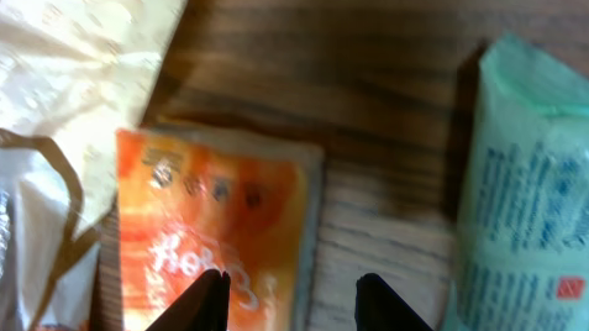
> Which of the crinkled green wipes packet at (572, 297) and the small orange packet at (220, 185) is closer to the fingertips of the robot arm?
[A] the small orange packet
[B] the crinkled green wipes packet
A
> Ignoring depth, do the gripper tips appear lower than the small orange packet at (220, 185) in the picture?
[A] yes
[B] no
A
